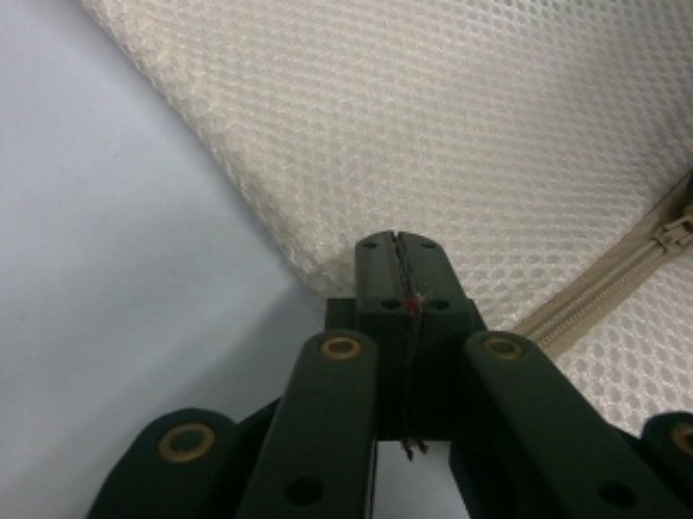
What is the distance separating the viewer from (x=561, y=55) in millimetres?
144

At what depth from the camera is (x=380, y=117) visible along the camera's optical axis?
0.419ft

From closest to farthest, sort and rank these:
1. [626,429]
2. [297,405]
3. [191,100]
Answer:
[297,405] → [626,429] → [191,100]

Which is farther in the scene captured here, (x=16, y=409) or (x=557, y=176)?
(x=557, y=176)

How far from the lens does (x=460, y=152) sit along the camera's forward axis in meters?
0.127

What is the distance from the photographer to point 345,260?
0.104 m

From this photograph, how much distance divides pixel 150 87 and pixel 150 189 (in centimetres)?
3.0

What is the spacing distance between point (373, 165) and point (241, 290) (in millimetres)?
46

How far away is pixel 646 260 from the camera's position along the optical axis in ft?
0.395

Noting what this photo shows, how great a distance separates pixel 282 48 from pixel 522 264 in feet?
0.288

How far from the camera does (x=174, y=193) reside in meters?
0.116

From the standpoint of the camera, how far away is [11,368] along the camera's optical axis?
0.099 metres

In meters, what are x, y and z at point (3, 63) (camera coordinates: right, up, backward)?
(-0.089, 0.051, -0.122)

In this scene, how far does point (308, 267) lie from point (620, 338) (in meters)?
0.071

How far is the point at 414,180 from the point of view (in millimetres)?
122

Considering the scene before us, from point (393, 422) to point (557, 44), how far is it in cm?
13.0

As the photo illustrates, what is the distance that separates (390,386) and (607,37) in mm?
140

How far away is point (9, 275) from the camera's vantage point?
105mm

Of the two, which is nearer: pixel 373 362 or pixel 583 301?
pixel 373 362

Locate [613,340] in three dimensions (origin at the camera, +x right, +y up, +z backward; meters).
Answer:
(0.058, -0.018, -0.101)

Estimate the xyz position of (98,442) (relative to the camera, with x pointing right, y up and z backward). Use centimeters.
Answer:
(-5.1, -3.8, -9.6)

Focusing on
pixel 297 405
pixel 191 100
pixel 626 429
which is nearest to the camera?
pixel 297 405

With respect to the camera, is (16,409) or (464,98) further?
(464,98)
